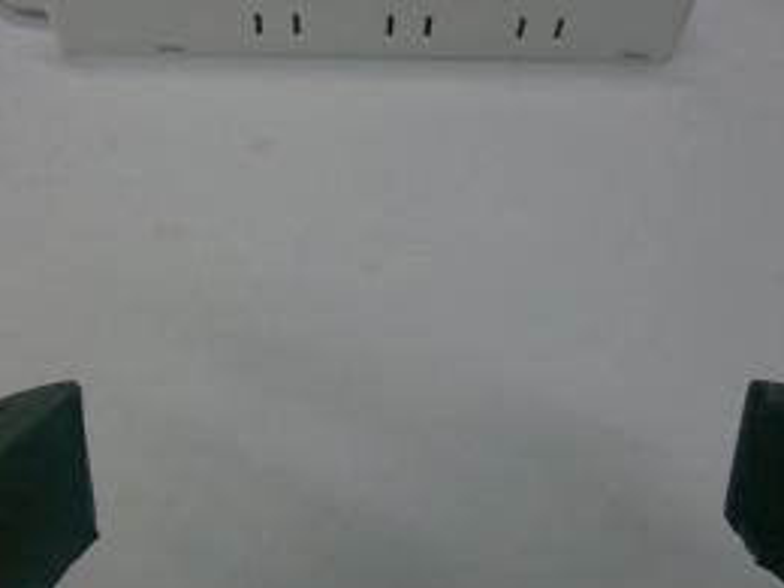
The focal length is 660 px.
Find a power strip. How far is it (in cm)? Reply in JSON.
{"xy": [625, 31], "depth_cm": 22.0}
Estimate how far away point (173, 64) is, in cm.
22.5
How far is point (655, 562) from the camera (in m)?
0.14
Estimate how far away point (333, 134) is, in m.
0.21
